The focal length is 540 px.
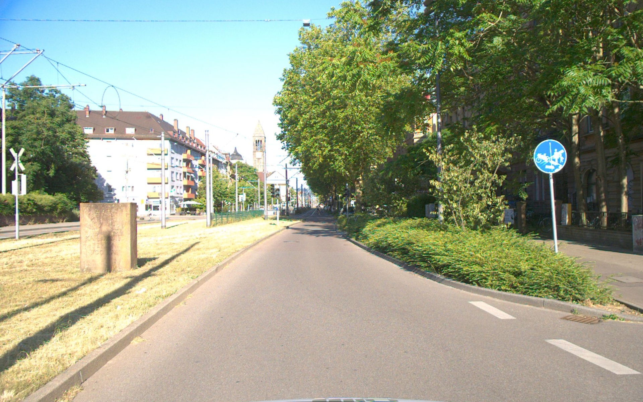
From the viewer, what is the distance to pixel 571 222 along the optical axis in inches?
818

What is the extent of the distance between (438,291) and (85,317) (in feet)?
19.6

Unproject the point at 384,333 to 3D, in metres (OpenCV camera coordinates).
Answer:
(0.72, 1.61, 6.74)

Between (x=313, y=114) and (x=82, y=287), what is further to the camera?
(x=313, y=114)

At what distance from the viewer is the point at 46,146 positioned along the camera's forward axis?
217ft

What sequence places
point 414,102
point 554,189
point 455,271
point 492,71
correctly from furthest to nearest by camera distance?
point 554,189 → point 414,102 → point 492,71 → point 455,271

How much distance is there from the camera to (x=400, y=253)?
49.9 ft

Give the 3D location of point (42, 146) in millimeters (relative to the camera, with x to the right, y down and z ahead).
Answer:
(-34656, -5885, 65825)

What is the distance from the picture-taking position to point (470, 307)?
851 cm

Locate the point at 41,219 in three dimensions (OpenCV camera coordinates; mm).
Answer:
(-30862, 2228, 58365)

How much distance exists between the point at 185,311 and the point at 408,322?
3302 millimetres

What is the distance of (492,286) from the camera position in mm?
9687

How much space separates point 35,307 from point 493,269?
7.94 m

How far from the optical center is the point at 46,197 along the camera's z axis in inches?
2695

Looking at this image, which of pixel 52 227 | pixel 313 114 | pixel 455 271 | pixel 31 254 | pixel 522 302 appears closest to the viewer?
pixel 522 302

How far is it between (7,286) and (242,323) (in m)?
7.47

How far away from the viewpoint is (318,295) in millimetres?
9548

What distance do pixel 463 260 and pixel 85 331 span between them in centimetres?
717

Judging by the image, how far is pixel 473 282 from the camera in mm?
10183

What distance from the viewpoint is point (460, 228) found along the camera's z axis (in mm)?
13157

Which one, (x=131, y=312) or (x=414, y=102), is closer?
(x=131, y=312)

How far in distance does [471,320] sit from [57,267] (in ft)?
43.0

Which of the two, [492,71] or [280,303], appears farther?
[492,71]
